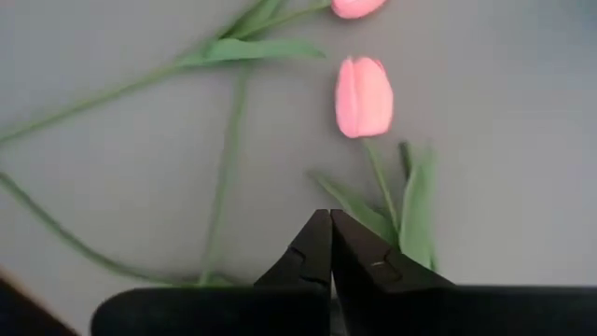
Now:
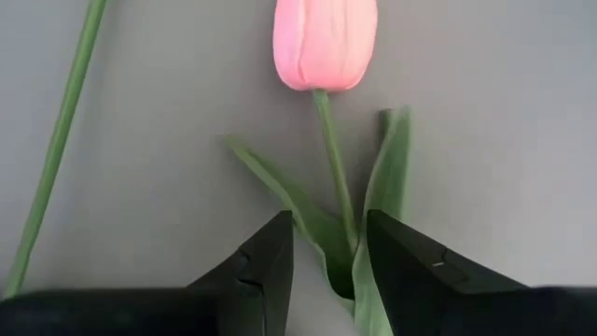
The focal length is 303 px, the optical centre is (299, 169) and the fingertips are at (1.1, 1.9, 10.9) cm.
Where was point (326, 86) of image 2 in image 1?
[367, 136]
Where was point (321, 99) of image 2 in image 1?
[366, 141]
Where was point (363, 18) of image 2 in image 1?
[383, 97]
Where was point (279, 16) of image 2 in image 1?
[340, 98]
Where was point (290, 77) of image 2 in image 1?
[347, 134]
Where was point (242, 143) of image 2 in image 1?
[322, 173]
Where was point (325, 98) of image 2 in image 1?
[368, 140]
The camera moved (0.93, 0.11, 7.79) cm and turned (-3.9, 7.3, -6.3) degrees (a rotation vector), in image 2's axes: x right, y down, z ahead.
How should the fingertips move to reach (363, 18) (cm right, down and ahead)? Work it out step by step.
Match in image 1: (383, 97)
Lens distortion: small
Without the rotation = (383, 97) rotated by (3.9, -7.3, 6.3) degrees = (352, 85)
Parallax in y = 85 - 18 = 67 px
Pixels from centre = 85 - 169 = -84 px
Depth = (focal length * move down - pixels from centre * move ahead) / parallax = (303 * 0.11 - (-84) * 7.79) / 67 = (33.33 - (-654.36)) / 67 = 687.69 / 67 = 10.3 cm
Right of the camera = (x - centre x) * depth / focal length = (363 - 299) * 10.3 / 303 = 2.2 cm
Down from the camera = (y - centre y) * depth / focal length = (18 - 169) * 10.3 / 303 = -5.1 cm
Offset = (right, down, depth) - fingertips = (2.2, -5.1, 10.3) - (1.1, 1.9, 10.9) = (1.1, -7.0, -0.6) cm
If I closed now, would that point be between the fingertips? no
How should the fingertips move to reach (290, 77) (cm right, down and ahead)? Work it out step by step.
Match in image 1: (347, 134)
Lens distortion: small
Without the rotation = (347, 134) rotated by (3.9, -7.3, 6.3) degrees = (313, 117)
Parallax in y = 117 - 77 = 40 px
Pixels from centre = 117 - 169 = -52 px
Depth = (focal length * move down - pixels from centre * move ahead) / parallax = (303 * 0.11 - (-52) * 7.79) / 40 = (33.33 - (-405.08)) / 40 = 438.41 / 40 = 11.0 cm
Right of the camera = (x - centre x) * depth / focal length = (290 - 299) * 11.0 / 303 = -0.3 cm
Down from the camera = (y - centre y) * depth / focal length = (77 - 169) * 11.0 / 303 = -3.3 cm
Offset = (right, down, depth) - fingertips = (-0.3, -3.3, 11.0) - (1.1, 1.9, 10.9) = (-1.4, -5.2, 0.1) cm
If I closed now, would that point be between the fingertips? no
